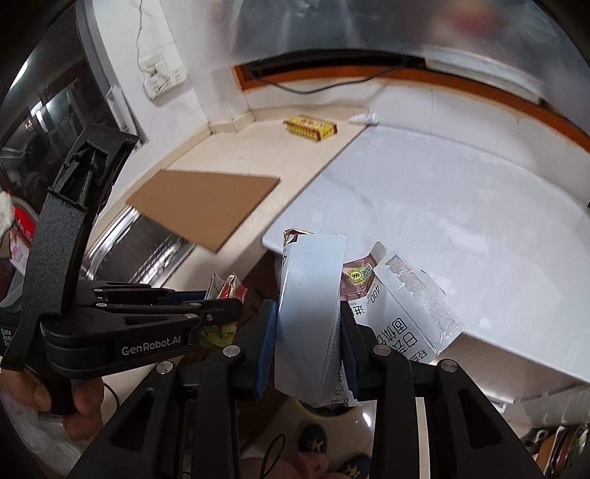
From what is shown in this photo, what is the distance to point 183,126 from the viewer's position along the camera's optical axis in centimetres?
65.6

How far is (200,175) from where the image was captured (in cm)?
45.1

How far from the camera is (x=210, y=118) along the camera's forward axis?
0.701 m

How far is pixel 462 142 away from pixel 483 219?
0.228m

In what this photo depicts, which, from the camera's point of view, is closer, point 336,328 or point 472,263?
point 336,328

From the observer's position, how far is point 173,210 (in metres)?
0.390

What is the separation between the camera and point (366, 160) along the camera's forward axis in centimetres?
34.5

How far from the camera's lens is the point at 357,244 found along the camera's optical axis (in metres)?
0.250

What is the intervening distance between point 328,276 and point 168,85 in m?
0.864

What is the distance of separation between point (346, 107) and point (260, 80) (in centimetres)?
29.3

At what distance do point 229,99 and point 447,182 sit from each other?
678 millimetres

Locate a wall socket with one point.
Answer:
(163, 75)

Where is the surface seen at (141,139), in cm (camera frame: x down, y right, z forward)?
(-38.1, -55.4, 55.4)

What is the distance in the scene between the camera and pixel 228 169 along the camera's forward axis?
43.2 cm

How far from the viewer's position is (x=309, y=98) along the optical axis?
0.518 meters

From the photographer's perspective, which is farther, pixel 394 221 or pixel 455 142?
pixel 455 142

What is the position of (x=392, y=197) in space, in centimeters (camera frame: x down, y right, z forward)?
(-7.3, 11.9, 28.3)

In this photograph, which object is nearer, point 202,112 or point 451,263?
point 451,263
